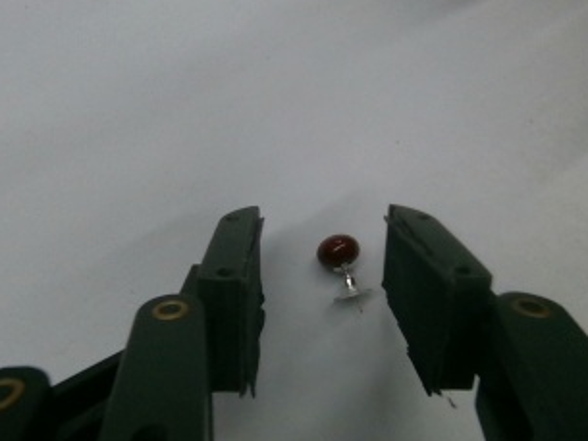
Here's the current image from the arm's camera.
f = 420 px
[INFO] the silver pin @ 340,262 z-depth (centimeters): 11.3
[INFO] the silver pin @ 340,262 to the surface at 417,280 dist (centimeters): 3.3
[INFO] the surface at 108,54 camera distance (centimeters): 14.0
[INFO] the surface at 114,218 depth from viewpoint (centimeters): 11.8
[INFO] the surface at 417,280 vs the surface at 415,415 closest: surface at 417,280
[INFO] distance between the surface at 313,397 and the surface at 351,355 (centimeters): 1.4
